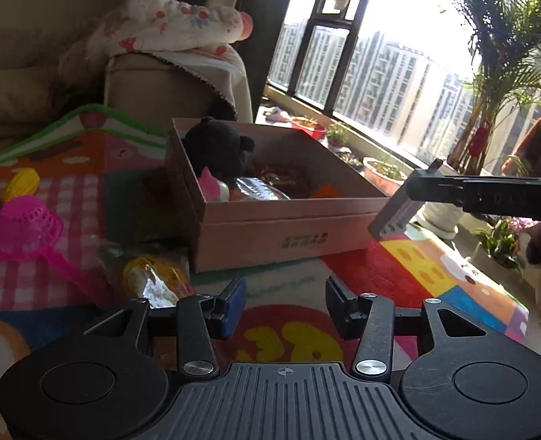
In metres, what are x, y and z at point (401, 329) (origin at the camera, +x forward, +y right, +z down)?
(0.090, 0.045, 0.038)

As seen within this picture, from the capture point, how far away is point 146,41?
0.411m

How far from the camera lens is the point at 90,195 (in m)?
0.279

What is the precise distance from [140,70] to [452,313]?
476 millimetres

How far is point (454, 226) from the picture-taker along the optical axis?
150.1 cm

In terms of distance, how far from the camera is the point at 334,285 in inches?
5.16

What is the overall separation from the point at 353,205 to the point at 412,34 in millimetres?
2512

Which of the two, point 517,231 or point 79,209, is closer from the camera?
point 79,209

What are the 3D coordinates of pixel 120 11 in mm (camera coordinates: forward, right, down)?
(397, -291, -389)

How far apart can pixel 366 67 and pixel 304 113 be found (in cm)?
80.2

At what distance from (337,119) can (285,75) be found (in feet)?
3.569

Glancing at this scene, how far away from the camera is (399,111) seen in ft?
7.288

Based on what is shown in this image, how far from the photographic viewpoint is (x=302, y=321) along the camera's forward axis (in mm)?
220

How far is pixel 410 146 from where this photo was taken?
2.220 m

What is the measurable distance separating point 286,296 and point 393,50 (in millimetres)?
2634

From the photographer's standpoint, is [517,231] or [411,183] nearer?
[411,183]

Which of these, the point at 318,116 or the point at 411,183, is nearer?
the point at 411,183

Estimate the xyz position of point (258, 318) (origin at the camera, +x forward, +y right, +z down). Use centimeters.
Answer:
(21.4, -1.0, 7.4)

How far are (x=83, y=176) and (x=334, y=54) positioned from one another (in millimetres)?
2924

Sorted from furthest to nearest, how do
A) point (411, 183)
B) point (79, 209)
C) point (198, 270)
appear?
point (79, 209), point (198, 270), point (411, 183)

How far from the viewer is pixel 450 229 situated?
1506mm

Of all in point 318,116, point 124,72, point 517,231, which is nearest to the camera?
point 124,72

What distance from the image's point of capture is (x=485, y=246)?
1.248 metres
